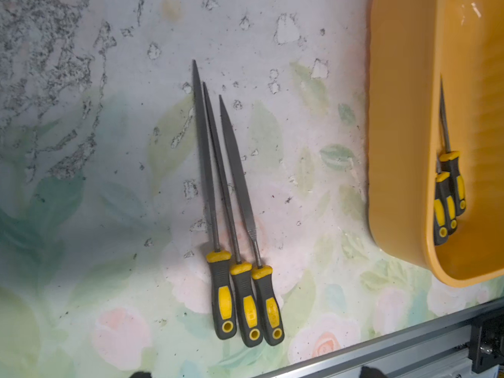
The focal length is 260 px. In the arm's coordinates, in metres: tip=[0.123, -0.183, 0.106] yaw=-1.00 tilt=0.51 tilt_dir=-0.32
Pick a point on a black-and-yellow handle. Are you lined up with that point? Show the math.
Black-and-yellow handle: pixel (272, 322)
Spot straight below the gripper: (203, 278)
Offset right in the image ≈ 0.048 m
Offset up in the image ≈ -0.034 m
Image right, in the arm's axes = (cos(yaw), sin(yaw)) = (cos(-1.00), sin(-1.00)) = (0.540, -0.841)
Image up, in the arm's axes = (-sin(yaw), cos(yaw)) = (0.841, 0.540)
Move = offset right × image right + offset up × image up = 0.048 × (0.540, -0.841) + (-0.034) × (0.841, 0.540) = (-0.003, -0.059) m
Goal = tip + move = (0.123, -0.183) + (-0.003, -0.059) = (0.120, -0.242) m
Distance to move = √((-0.003)² + (-0.059)²) = 0.059 m
Lined up (within 0.02 m)? 0.059 ≥ 0.02, so no
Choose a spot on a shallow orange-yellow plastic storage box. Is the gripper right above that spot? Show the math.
Shallow orange-yellow plastic storage box: pixel (493, 35)
Spot straight below the gripper: (203, 278)
Offset right in the image ≈ 0.267 m
Offset up in the image ≈ 0.186 m
Image right, in the arm's axes = (cos(yaw), sin(yaw)) = (cos(-1.00), sin(-1.00)) = (0.540, -0.841)
Image up, in the arm's axes = (-sin(yaw), cos(yaw)) = (0.841, 0.540)
Move = offset right × image right + offset up × image up = 0.267 × (0.540, -0.841) + 0.186 × (0.841, 0.540) = (0.301, -0.124) m
Goal = tip + move = (0.123, -0.183) + (0.301, -0.124) = (0.424, -0.307) m
Distance to move = √(0.301² + (-0.124)²) = 0.326 m
Lined up (within 0.02 m)? 0.326 ≥ 0.02, so no
